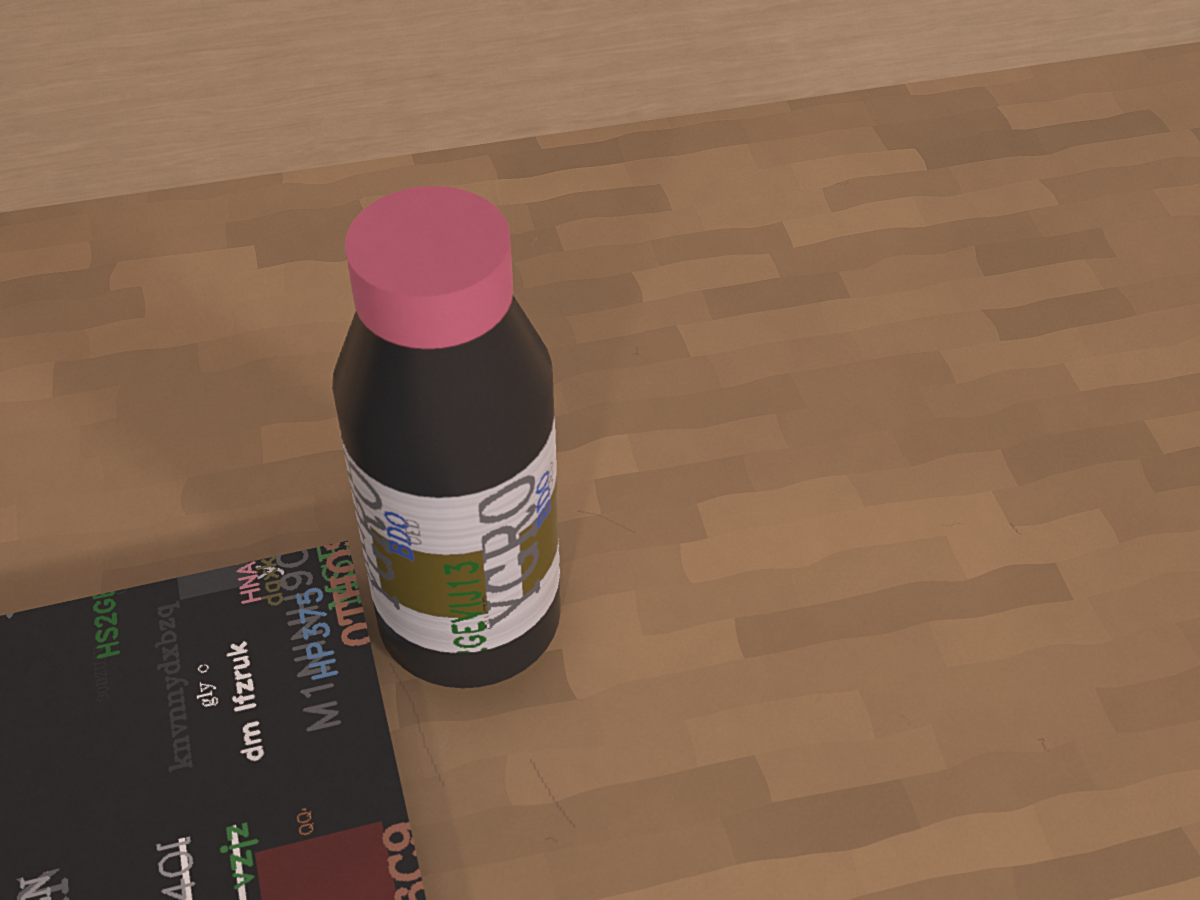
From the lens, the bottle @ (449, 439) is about 29.3 cm away.
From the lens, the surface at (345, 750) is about 33.5 cm away.
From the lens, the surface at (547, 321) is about 43.4 cm away.
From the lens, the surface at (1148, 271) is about 44.8 cm away.
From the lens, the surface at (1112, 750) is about 34.6 cm away.
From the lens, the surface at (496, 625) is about 34.0 cm away.
